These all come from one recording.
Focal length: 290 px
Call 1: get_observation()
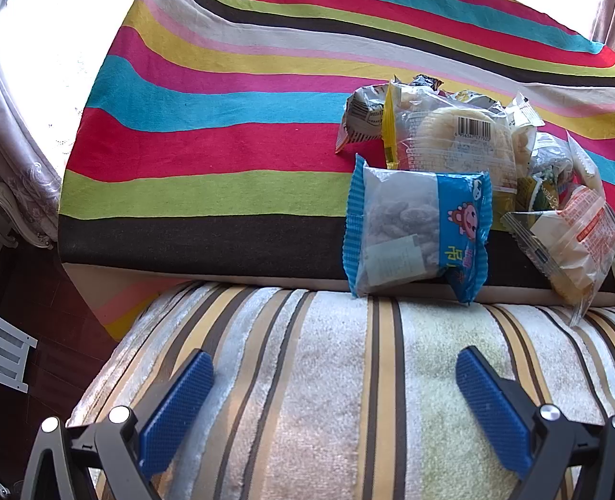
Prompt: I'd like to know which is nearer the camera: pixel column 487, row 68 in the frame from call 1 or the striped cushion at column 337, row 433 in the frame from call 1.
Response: The striped cushion at column 337, row 433 in the frame from call 1.

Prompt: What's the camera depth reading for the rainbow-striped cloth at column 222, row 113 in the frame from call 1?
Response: 27.2 centimeters.

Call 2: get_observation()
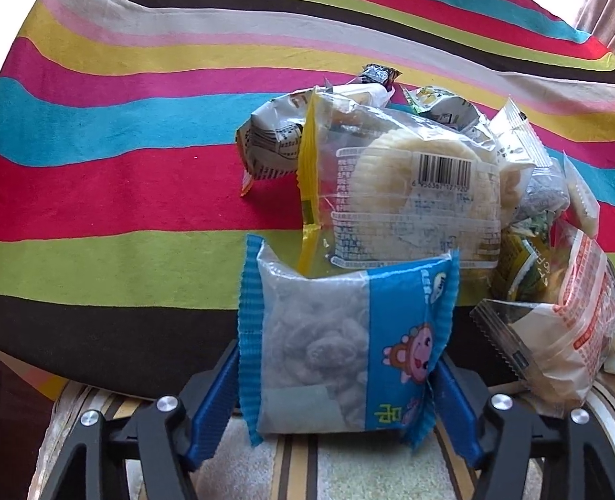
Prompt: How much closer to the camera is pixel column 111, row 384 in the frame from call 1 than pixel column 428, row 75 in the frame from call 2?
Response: 15.6 centimeters.

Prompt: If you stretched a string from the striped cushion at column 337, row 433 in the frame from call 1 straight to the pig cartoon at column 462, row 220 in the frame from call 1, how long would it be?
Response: 11.3 centimeters.

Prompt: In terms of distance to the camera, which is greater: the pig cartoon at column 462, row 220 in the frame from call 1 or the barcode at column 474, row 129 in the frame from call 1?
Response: The barcode.

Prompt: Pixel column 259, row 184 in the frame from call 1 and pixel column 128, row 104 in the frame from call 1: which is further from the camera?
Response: Pixel column 128, row 104 in the frame from call 1.

